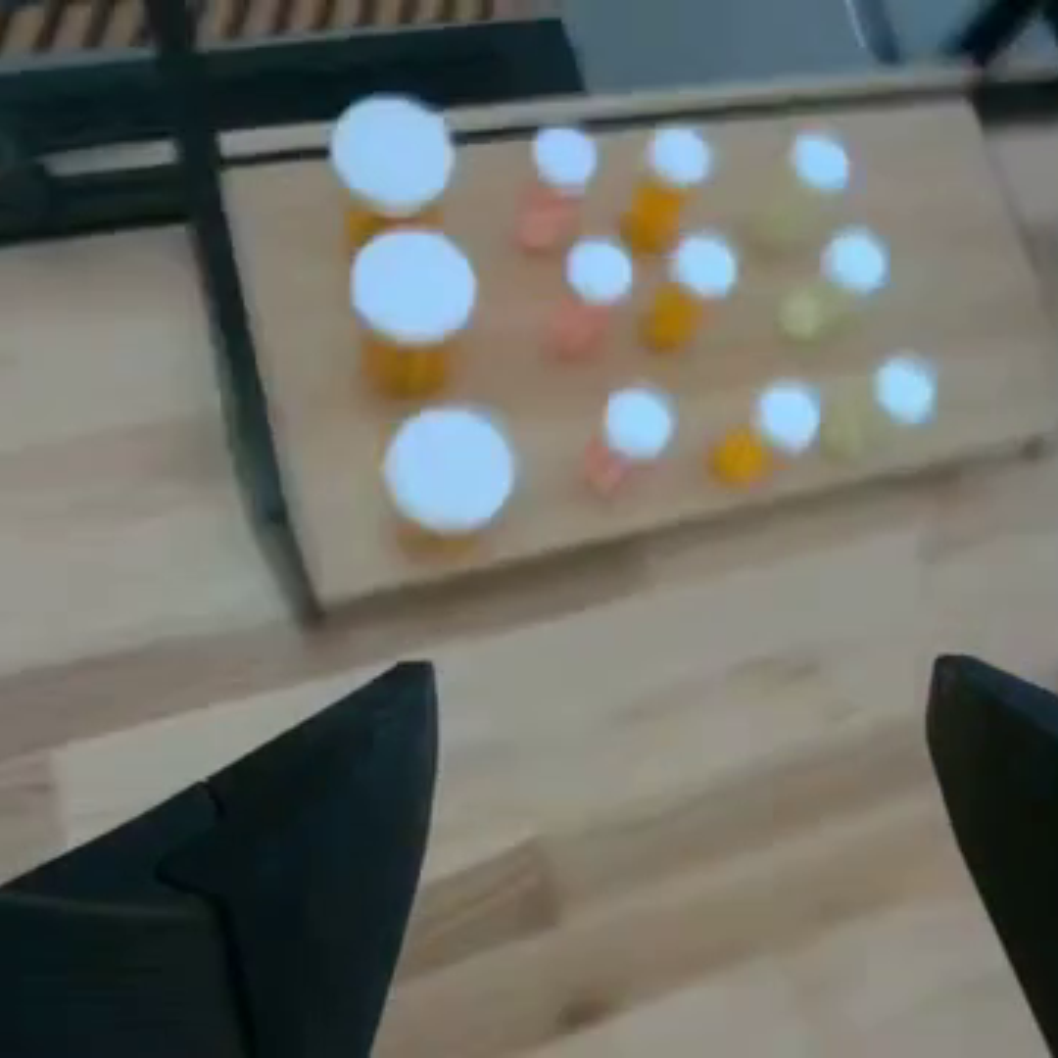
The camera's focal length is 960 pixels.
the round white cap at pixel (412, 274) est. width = 4 centimetres.
